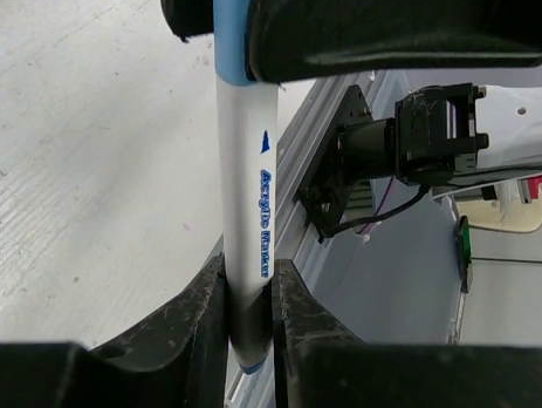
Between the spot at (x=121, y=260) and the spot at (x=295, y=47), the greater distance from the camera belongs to the spot at (x=121, y=260).
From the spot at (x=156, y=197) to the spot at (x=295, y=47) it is 0.237 metres.
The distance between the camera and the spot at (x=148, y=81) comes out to 0.302 metres.
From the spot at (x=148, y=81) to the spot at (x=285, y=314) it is 0.246 metres.
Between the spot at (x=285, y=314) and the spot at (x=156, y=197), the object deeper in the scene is the spot at (x=156, y=197).
